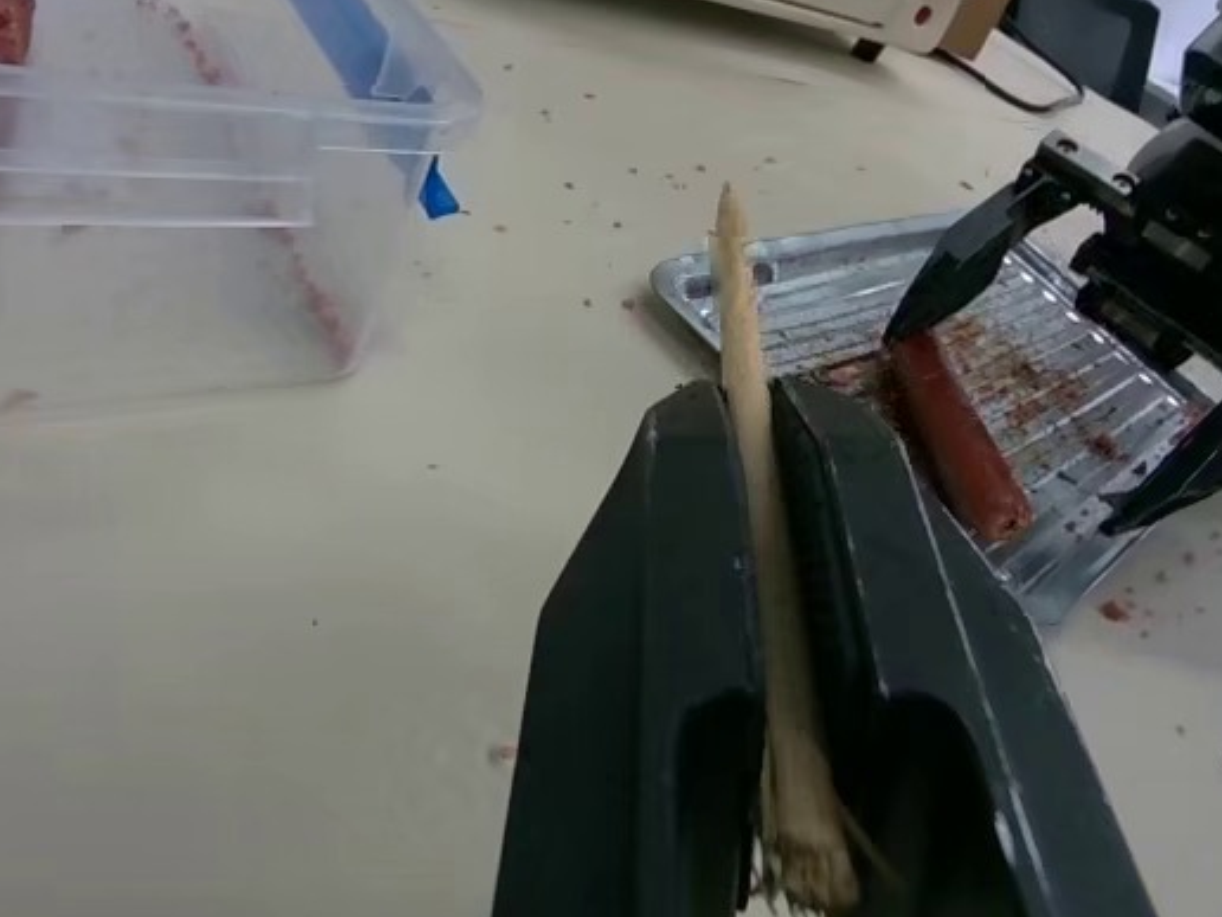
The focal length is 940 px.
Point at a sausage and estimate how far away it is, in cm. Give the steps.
Position in the image: (979, 486)
Edge pixels: (929, 454), (983, 424)
Size in pixels = √((983 − 929)² + (454 − 424)²) = 62 px
Actual size ≈ 1.7 cm
Distance from the camera = focal length × actual size / size in pixels = 940 × 1.7 / 62 = 25.8 cm
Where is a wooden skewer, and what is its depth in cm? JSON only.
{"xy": [806, 849], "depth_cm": 6.2}
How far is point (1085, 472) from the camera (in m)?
0.289
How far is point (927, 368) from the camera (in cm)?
27.7
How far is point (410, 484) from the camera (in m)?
0.184
